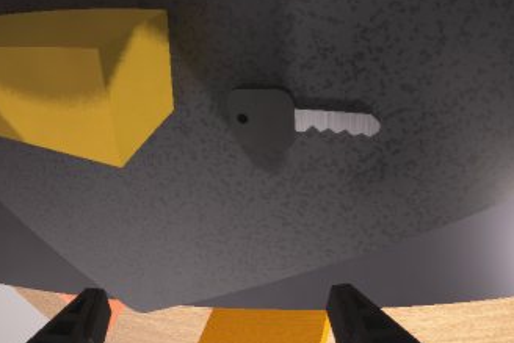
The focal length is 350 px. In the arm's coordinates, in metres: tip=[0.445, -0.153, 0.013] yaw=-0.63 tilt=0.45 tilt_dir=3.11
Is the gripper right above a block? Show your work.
Block: pixel (60, 79)
Where the gripper would land: (256, 211)
Offset right in the image ≈ -0.052 m
Offset up in the image ≈ 0.073 m
Image right, in the arm's axes = (cos(yaw), sin(yaw)) = (cos(-0.63), sin(-0.63)) = (0.808, -0.589)
Image up, in the arm's axes = (-sin(yaw), cos(yaw)) = (0.589, 0.808)
Move = offset right * image right + offset up * image up = -0.052 * (0.808, -0.589) + 0.073 * (0.589, 0.808) = (0.001, 0.090) m
New position = tip + move = (0.445, -0.153) + (0.001, 0.090) = (0.446, -0.063) m
Distance to move = sqrt(0.001^2 + 0.090^2) = 0.090 m
Lined up (within 0.02 m)? 0.090 >= 0.02, so no
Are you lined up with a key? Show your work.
Key: pixel (285, 118)
Where the gripper would land: (256, 211)
Offset right in the image ≈ 0.008 m
Offset up in the image ≈ 0.050 m
Image right, in the arm's axes = (cos(yaw), sin(yaw)) = (cos(-0.63), sin(-0.63)) = (0.808, -0.589)
Image up, in the arm's axes = (-sin(yaw), cos(yaw)) = (0.589, 0.808)
Move = offset right * image right + offset up * image up = 0.008 * (0.808, -0.589) + 0.050 * (0.589, 0.808) = (0.036, 0.036) m
New position = tip + move = (0.445, -0.153) + (0.036, 0.036) = (0.481, -0.117) m
Distance to move = sqrt(0.036^2 + 0.036^2) = 0.051 m
Lined up (within 0.02 m)? 0.051 >= 0.02, so no
